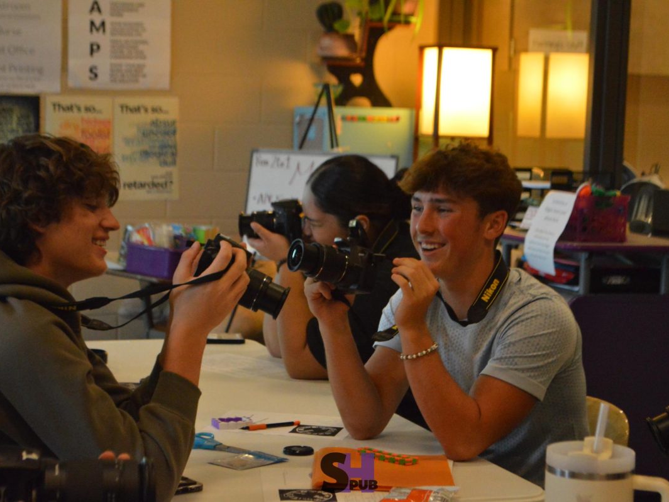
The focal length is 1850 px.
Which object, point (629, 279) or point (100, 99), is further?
point (100, 99)

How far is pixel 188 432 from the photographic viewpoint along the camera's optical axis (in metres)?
2.78

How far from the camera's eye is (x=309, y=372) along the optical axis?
178 inches

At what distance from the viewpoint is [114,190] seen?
9.77ft

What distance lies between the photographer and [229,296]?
9.76 feet

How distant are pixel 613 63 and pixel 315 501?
4.31m

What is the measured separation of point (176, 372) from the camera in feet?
9.35

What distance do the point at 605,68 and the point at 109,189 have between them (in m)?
4.17

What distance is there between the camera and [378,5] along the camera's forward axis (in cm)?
813

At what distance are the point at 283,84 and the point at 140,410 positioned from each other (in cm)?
582

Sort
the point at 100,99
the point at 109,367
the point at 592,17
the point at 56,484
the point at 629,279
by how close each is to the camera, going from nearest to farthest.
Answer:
the point at 56,484
the point at 109,367
the point at 629,279
the point at 592,17
the point at 100,99

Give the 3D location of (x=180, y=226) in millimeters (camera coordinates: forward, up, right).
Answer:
(7070, 95, -589)

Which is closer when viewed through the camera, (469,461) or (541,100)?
(469,461)

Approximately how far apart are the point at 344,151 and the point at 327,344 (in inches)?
160

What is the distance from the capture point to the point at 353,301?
460 cm

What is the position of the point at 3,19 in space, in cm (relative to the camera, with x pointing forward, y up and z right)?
(793, 99, -142)

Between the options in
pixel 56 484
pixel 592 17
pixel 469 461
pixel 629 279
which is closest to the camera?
pixel 56 484

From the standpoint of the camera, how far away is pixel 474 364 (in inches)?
142

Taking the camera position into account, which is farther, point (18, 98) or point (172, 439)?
point (18, 98)

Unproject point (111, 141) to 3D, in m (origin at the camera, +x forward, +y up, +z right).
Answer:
(8.26, 0.49, -0.99)

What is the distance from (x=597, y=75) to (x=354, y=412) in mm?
3615

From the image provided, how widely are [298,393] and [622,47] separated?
2.99 m

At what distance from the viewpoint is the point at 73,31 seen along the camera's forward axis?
803 cm
